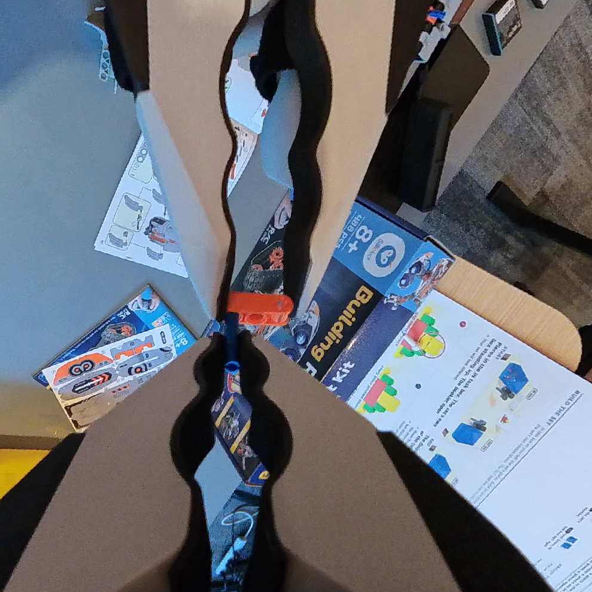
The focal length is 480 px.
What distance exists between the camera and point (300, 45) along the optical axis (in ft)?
0.50

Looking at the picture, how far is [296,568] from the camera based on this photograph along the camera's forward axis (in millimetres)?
64

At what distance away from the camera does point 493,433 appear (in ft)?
1.76

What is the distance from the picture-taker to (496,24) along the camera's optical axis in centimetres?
67.6

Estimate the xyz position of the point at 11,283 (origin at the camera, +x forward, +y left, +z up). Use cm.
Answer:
(49.3, 30.9, 0.8)

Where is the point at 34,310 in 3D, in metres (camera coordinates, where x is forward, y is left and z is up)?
(0.520, 0.301, -0.023)

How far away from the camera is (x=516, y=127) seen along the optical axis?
76.47 inches

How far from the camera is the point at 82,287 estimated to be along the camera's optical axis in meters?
0.54

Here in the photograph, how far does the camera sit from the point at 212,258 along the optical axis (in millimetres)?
140

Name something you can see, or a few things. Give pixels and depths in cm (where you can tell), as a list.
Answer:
- blue pin (230,351)
- kit box (354,319): 49.3 cm
- tilted instruction sheet (566,463): 51.0 cm

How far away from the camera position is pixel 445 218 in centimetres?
198.8
